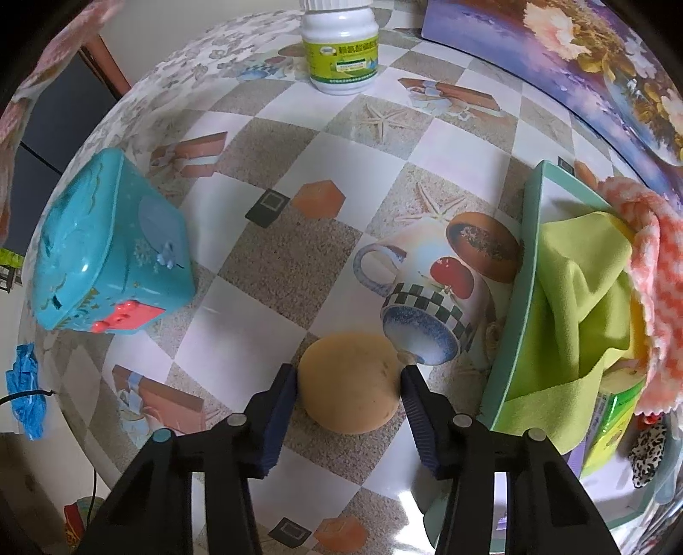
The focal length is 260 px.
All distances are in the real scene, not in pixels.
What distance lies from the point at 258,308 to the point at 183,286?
4.6cm

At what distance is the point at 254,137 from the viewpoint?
0.537 feet

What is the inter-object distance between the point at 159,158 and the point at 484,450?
298 mm

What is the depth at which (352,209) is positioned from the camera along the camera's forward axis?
14.5cm

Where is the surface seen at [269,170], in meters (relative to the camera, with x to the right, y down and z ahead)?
(-0.051, -0.087, 0.155)

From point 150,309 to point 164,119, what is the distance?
0.240 m

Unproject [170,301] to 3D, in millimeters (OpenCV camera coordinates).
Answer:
(-96, 0, 120)

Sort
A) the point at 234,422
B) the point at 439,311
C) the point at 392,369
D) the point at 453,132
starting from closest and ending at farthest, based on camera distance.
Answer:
the point at 234,422 < the point at 392,369 < the point at 439,311 < the point at 453,132

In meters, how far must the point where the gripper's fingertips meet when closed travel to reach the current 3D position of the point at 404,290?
0.051

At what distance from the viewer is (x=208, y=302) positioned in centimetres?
14.0

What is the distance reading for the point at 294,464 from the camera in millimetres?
120

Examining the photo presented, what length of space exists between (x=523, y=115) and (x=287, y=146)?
0.219m

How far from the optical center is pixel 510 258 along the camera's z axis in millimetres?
134

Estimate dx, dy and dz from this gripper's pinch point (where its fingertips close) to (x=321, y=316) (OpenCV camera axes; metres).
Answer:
(-0.014, -0.029, 0.006)

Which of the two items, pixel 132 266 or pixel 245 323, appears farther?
pixel 245 323

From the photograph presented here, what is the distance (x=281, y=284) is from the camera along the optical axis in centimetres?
13.9

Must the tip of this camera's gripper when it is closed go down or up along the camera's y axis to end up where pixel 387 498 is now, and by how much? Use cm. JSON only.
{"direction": "down", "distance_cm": 7.3}

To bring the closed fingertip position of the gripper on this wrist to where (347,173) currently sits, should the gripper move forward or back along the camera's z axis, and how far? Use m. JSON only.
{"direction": "forward", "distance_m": 0.022}

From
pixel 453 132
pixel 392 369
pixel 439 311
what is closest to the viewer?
pixel 392 369

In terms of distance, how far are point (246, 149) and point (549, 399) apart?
237 millimetres

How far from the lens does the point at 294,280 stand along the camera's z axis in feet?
0.457

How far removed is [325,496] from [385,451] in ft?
0.145

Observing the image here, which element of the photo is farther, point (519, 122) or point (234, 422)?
point (519, 122)

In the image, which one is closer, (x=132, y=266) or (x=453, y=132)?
(x=132, y=266)

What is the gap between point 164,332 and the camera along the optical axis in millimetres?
139

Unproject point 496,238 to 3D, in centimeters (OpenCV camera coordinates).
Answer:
(9.1, -3.7, 13.7)

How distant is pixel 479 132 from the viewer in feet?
0.504
